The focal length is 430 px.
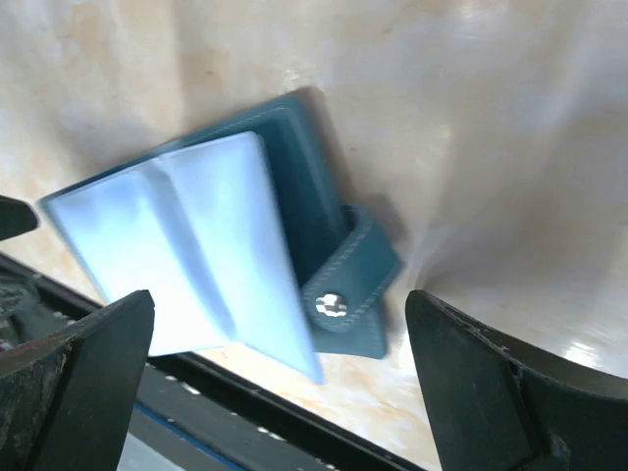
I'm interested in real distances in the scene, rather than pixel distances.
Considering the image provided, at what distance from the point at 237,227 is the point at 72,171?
130 mm

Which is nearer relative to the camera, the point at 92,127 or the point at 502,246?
the point at 502,246

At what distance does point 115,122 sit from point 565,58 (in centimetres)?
17.5

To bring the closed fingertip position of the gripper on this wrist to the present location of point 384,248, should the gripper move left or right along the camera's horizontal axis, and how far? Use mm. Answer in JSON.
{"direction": "right", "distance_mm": 35}

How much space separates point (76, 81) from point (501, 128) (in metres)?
0.18

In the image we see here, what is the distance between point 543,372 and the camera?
8.1cm

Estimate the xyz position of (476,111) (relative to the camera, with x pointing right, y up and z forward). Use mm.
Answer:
(44, 34, 117)

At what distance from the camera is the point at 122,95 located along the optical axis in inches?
7.05

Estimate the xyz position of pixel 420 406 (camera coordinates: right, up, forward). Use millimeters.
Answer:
(45, -73, 183)

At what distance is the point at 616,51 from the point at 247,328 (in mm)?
155

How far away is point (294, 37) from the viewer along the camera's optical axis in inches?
5.16

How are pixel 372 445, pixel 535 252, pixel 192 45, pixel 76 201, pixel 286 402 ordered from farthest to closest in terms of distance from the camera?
pixel 286 402
pixel 372 445
pixel 76 201
pixel 192 45
pixel 535 252

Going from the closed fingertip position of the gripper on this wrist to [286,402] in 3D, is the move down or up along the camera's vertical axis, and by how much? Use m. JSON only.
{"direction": "down", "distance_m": 0.075}

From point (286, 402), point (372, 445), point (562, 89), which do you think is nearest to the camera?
point (562, 89)

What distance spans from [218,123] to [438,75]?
82mm

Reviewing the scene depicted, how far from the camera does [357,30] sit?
0.399 feet

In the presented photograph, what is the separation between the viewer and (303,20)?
0.13 meters

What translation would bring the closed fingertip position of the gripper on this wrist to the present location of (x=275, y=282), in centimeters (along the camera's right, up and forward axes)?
(-0.2, 0.4, 0.9)

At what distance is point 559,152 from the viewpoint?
113 mm

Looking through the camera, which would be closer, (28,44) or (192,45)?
(192,45)

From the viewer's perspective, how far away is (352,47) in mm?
124

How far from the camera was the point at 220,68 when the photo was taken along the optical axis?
149mm

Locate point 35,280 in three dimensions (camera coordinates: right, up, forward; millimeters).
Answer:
(-229, -37, 334)

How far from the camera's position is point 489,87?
0.371 feet

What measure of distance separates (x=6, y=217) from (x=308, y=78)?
0.14m

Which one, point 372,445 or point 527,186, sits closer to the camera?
point 527,186

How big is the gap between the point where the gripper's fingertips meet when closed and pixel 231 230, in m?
0.03
